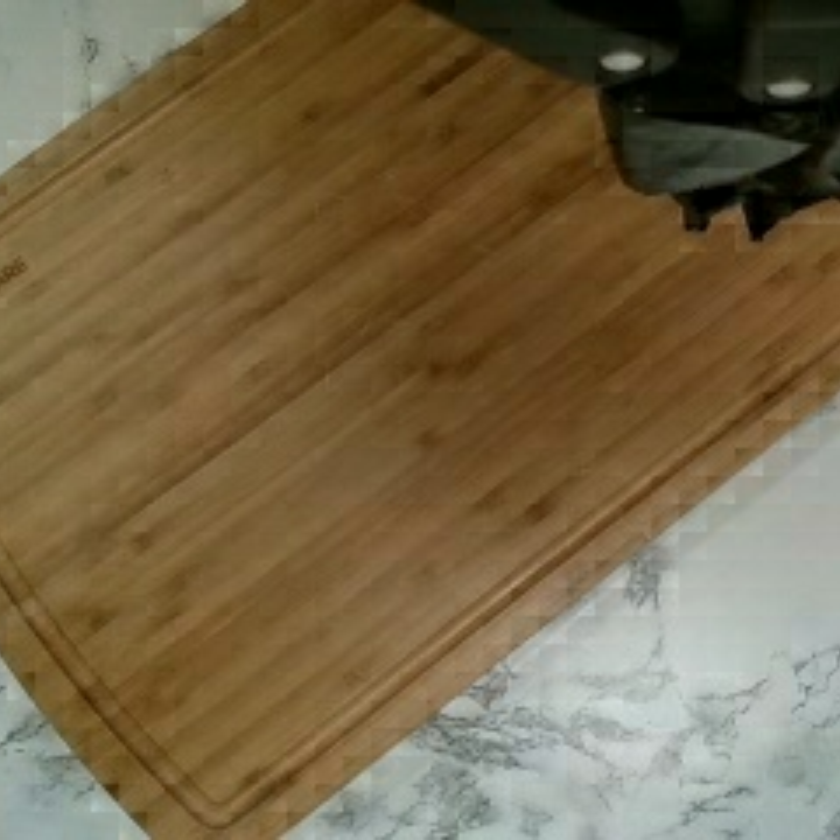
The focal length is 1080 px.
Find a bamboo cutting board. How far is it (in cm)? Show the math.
Position in the image: (362, 404)
Endpoints: (175, 57), (594, 583)
Apparent span = √((594 − 175)² + (583 − 57)²) = 672 px
Real span ≈ 29.3 cm
Depth = focal length × real span ÷ apparent span = 1080 × 29.3 ÷ 672 = 47.1 cm
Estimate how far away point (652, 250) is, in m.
0.452
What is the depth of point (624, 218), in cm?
45.5
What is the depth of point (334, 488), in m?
0.438
